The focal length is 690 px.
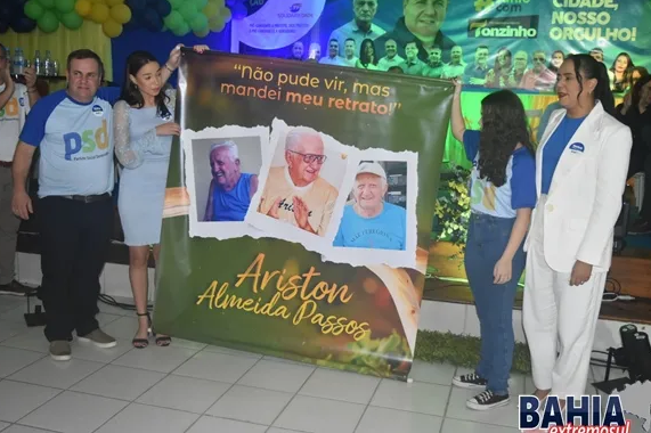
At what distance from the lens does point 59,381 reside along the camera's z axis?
10.6 feet

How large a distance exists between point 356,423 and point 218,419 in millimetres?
581

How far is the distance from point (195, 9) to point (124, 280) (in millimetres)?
3194

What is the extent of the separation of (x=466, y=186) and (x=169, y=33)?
382cm

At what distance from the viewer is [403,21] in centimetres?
654

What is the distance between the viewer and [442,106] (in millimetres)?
3108

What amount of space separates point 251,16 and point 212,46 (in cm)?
50

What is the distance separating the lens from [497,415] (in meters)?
3.02

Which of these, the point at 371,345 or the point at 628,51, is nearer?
the point at 371,345

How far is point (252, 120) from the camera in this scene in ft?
10.9

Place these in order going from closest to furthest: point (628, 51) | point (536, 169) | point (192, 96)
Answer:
point (536, 169)
point (192, 96)
point (628, 51)

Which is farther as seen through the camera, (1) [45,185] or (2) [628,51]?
(2) [628,51]

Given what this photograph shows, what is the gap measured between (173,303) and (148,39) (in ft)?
14.1

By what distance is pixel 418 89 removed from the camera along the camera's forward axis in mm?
3125

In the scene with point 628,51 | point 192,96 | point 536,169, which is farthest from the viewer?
point 628,51

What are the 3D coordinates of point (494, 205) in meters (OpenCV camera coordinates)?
(0.72, -0.05, 2.91)

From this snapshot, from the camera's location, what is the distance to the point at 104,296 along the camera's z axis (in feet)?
14.5

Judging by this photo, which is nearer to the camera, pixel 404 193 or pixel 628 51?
pixel 404 193

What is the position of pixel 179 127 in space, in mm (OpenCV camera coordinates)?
(-725, -445, 3408)

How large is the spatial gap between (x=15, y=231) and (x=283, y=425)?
2525 mm

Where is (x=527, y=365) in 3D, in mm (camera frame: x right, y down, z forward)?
(1021, 753, 3474)

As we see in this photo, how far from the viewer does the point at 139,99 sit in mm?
3431

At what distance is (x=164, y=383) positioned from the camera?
10.6ft
